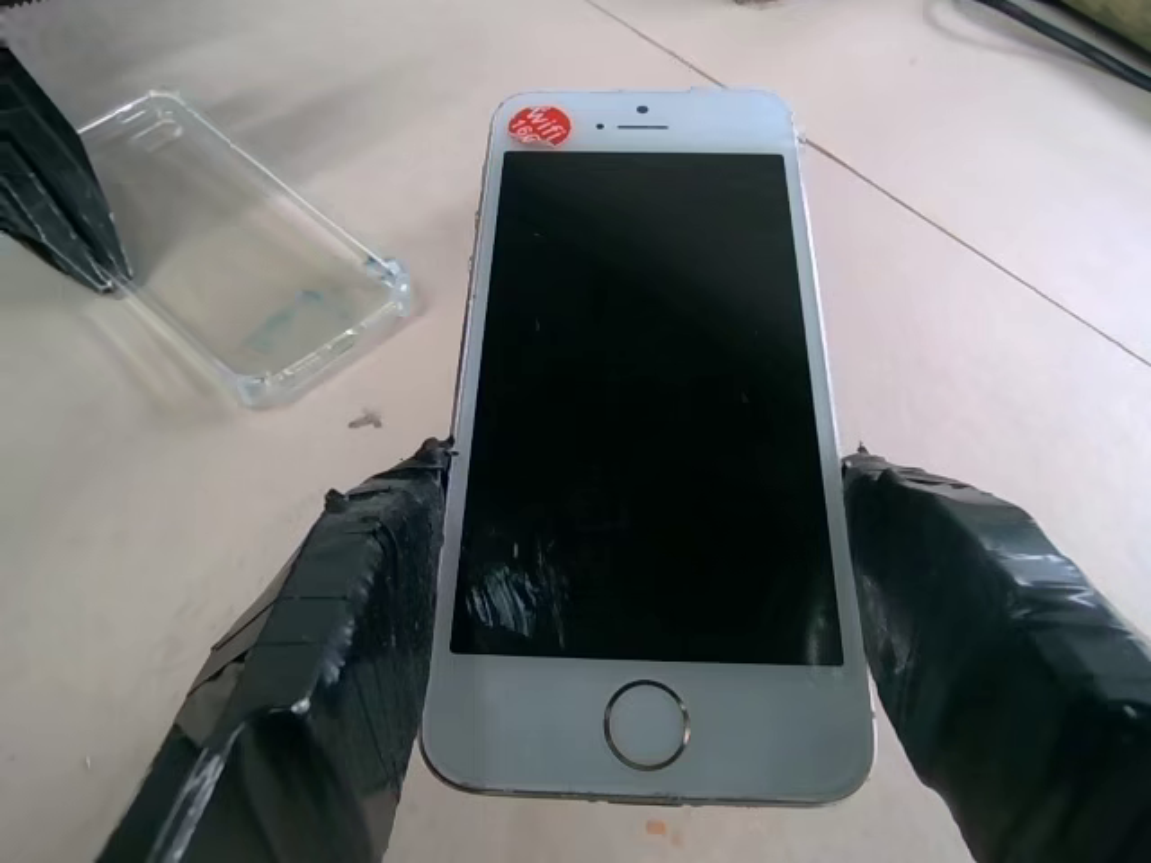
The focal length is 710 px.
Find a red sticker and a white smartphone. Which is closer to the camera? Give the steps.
Red sticker: at (540, 126), depth ≈ 12.9 cm
White smartphone: at (642, 452), depth ≈ 10.1 cm
Compare the depths: 10.1 < 12.9
Answer: white smartphone
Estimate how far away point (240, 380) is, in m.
0.195
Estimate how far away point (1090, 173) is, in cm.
26.9
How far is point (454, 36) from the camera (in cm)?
28.5
